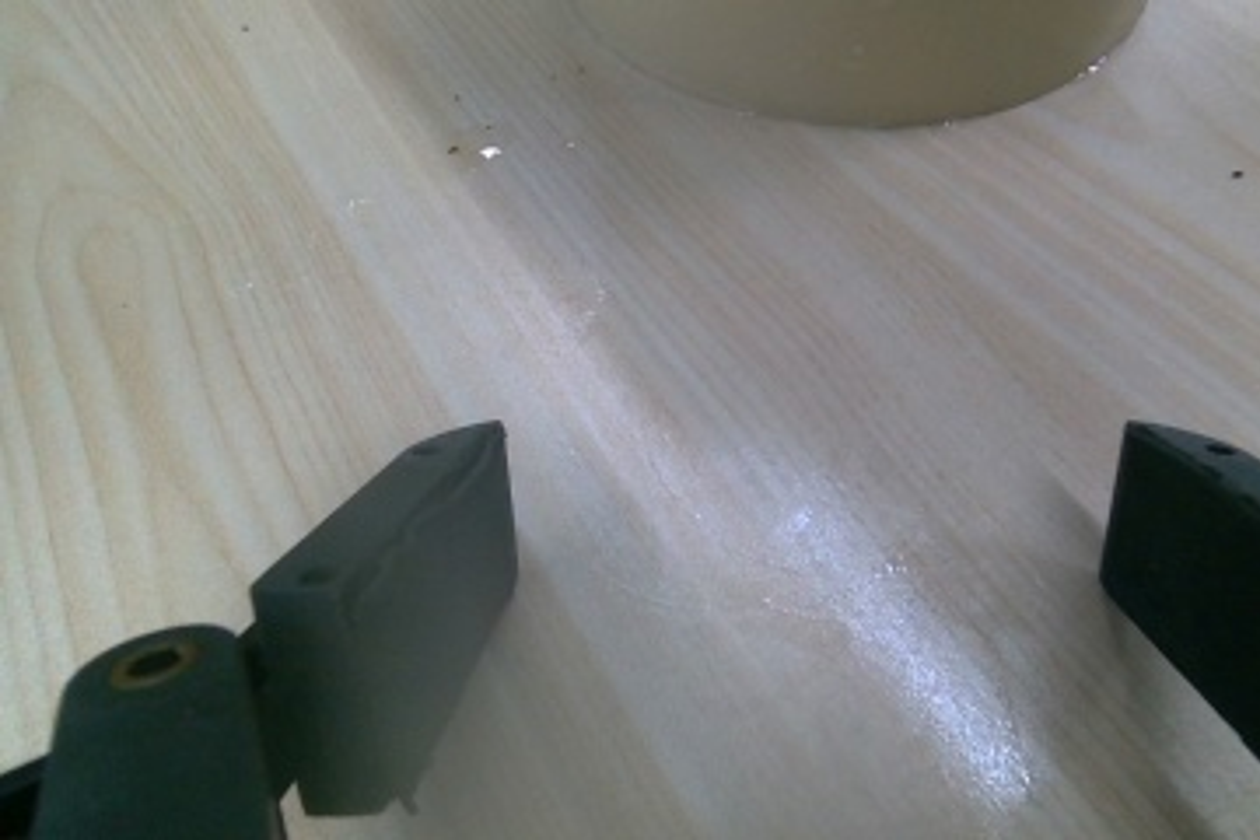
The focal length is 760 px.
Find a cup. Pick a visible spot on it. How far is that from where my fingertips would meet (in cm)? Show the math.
Where the fingertips would meet: pixel (800, 463), depth ~ 11.2 cm
Cup: pixel (859, 61), depth ~ 13.3 cm
Forward = object depth - fingertip depth = 13.3 - 11.2 = 2.1 cm
Right of the fingertips ~ 1.2 cm
Down from the fingertips ~ -6.9 cm
Total distance = sqrt(forward**2 + right**2 + down**2) = sqrt(2.1**2 + 1.2**2 + (-6.9)**2) = 7.3 cm
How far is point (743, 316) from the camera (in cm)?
12.4
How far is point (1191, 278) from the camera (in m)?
0.127
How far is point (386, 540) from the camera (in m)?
0.065
